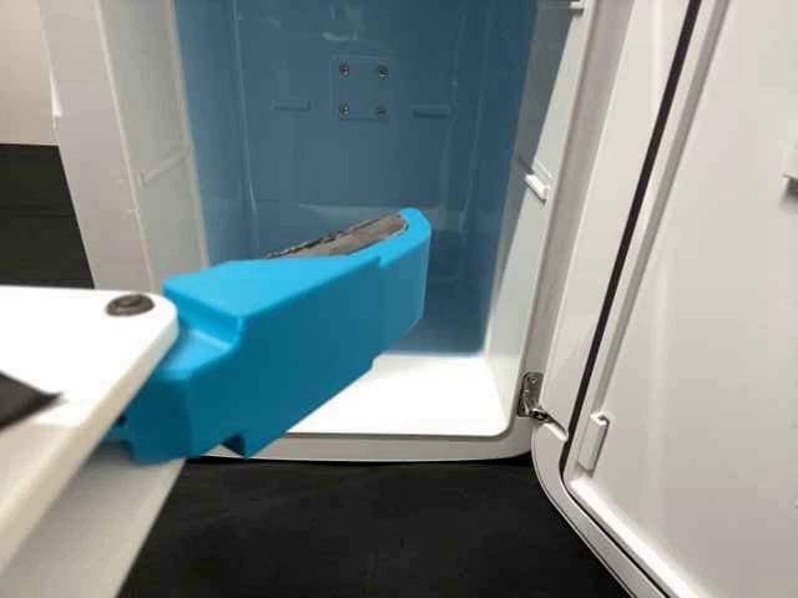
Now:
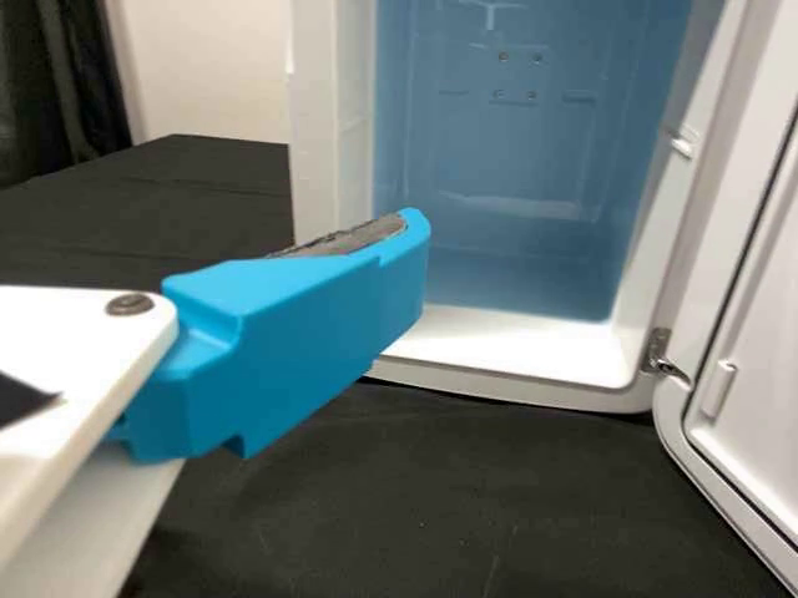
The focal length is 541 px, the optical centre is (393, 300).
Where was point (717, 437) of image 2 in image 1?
[595, 488]
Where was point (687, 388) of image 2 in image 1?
[563, 438]
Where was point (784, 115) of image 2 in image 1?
[638, 160]
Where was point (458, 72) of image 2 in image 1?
[296, 86]
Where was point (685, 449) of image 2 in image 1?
[565, 498]
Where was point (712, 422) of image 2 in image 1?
[590, 474]
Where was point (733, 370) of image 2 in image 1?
[606, 424]
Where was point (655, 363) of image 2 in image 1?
[529, 411]
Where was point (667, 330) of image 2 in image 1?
[539, 374]
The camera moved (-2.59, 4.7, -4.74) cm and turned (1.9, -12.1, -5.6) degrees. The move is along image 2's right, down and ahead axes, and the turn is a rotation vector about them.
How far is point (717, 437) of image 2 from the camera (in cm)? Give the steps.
In image 1: (595, 488)
Lens distortion: small
With the camera's turn undone = (595, 488) rotated by (-1.9, 12.1, 5.6) degrees = (719, 557)
Disparity in y = 557 − 437 = 120 px
Pixels from centre = 557 − 300 = 257 px
Depth = (focal length × move down − pixels from centre × move ahead) / disparity = (541 × 4.7 − 257 × (-4.74)) / 120 = (2542.7 − (-1218.18)) / 120 = 3760.88 / 120 = 31.3 cm
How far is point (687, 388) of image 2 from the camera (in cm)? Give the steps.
In image 1: (563, 438)
Lens distortion: small
With the camera's turn undone = (563, 438) rotated by (-1.9, 12.1, 5.6) degrees = (685, 495)
Disparity in y = 495 − 388 = 107 px
Pixels from centre = 495 − 300 = 195 px
Depth = (focal length × move down − pixels from centre × move ahead) / disparity = (541 × 4.7 − 195 × (-4.74)) / 107 = (2542.7 − (-924.3)) / 107 = 3467 / 107 = 32.4 cm
